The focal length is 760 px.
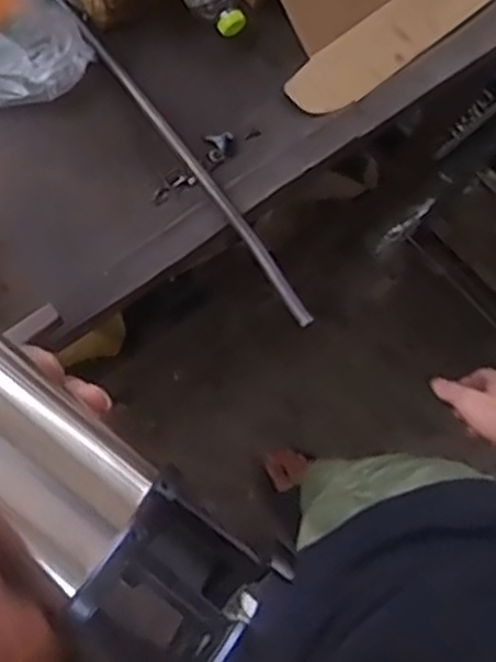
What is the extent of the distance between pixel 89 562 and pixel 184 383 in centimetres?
127.9

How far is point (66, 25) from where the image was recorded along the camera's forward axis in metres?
0.84

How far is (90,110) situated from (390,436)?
947 mm

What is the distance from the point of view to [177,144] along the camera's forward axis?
834mm

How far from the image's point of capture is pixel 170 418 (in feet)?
5.00

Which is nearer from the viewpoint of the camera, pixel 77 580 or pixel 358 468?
pixel 77 580

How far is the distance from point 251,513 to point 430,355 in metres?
0.45

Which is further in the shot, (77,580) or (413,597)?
(413,597)

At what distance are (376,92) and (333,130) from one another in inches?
2.92

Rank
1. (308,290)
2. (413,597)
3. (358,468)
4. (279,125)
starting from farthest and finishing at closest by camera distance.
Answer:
(308,290) > (279,125) > (358,468) > (413,597)

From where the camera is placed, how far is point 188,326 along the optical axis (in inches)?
61.59

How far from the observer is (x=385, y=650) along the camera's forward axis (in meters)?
0.40

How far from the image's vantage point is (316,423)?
1.57 m

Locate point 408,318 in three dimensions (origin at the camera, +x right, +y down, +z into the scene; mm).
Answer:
(305, -32, 1565)

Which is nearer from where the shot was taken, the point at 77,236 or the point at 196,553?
the point at 196,553

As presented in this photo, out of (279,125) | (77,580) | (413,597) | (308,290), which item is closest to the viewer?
(77,580)

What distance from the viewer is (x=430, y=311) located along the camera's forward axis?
1.55 m

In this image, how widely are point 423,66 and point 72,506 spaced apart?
0.80 meters

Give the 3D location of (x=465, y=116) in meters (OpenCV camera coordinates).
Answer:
(0.450, -0.451, 1.627)

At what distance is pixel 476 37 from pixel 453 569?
71.0 centimetres

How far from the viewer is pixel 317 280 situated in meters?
1.56

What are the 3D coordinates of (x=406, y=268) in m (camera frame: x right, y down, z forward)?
(0.311, -0.133, 1.595)

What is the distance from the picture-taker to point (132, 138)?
866mm
